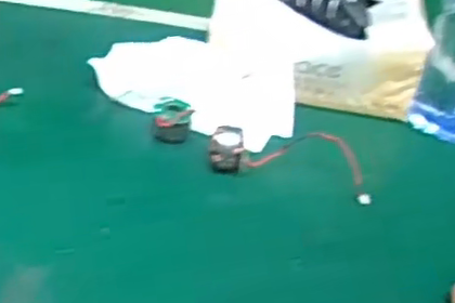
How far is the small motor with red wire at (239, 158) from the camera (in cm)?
45.5
